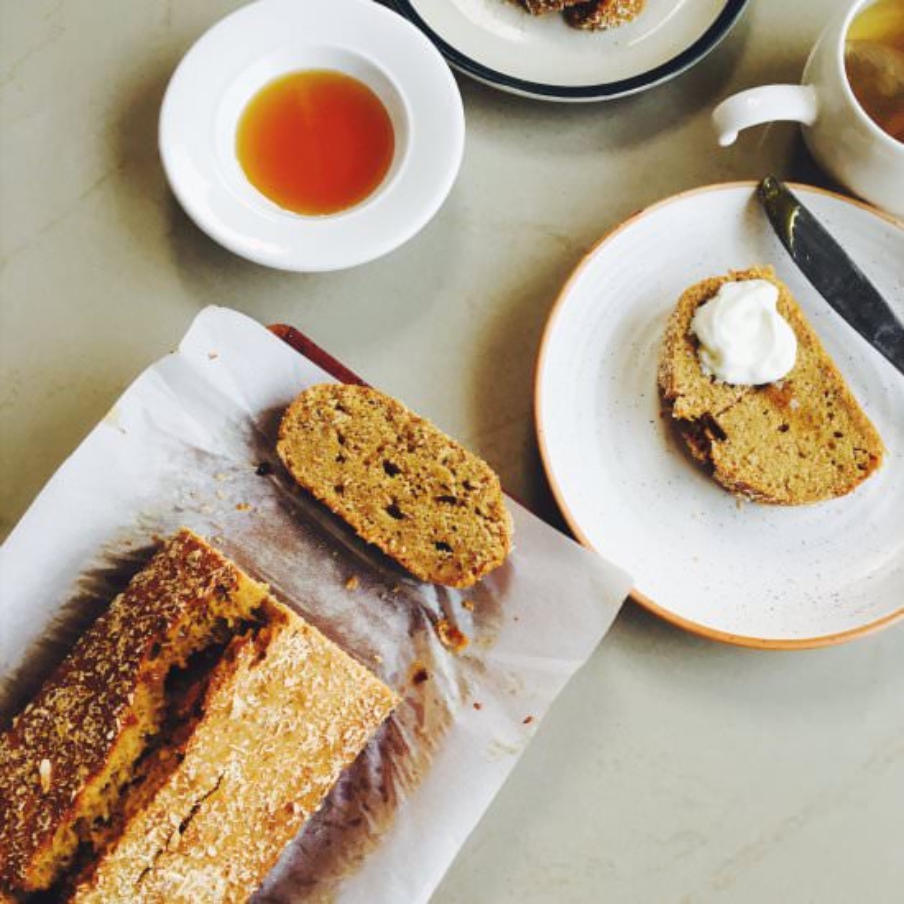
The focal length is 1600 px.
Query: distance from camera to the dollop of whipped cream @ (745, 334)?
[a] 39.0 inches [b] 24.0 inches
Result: b
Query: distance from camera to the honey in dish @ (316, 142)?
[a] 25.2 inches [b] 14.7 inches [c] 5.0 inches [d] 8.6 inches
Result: a
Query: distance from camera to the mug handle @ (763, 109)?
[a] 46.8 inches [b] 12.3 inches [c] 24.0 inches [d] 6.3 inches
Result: c
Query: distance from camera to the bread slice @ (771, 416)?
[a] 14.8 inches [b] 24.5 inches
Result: b
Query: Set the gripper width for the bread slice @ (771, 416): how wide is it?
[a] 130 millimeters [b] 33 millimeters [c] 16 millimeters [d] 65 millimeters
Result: d
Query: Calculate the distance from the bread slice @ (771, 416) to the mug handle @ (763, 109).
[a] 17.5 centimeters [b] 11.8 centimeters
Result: b
